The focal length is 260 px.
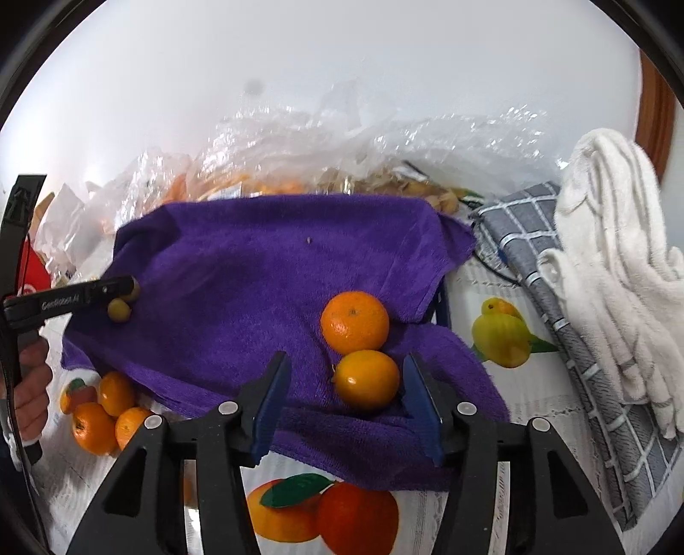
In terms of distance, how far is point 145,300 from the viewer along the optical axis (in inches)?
8.06

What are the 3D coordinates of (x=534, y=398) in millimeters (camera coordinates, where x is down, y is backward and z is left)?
(72, -132, -124)

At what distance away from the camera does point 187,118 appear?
296mm

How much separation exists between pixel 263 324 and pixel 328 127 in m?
0.219

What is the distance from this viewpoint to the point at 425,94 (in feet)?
0.823

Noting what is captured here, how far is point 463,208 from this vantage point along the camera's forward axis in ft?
0.889

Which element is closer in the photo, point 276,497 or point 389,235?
point 276,497

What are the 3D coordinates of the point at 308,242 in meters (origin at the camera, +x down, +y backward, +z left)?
(-0.046, -0.246, 0.037)

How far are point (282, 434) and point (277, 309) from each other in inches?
3.98

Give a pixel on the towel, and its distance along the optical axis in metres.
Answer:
(257, 265), 0.228 metres

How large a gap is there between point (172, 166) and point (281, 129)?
0.182 metres

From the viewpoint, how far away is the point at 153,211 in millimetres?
253

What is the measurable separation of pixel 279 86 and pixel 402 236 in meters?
0.263

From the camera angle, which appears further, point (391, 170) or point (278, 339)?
point (391, 170)

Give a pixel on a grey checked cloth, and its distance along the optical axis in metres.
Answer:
(531, 265), 0.170 metres

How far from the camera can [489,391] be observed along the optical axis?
10.5 centimetres

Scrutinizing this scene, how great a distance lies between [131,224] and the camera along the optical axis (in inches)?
8.79

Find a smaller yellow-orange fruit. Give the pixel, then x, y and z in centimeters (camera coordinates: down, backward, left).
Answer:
(367, 380), at (4.4, -12.5, -1.0)

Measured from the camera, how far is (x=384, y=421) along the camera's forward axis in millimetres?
108

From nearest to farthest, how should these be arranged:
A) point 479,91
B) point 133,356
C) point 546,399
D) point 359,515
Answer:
point 359,515
point 546,399
point 133,356
point 479,91
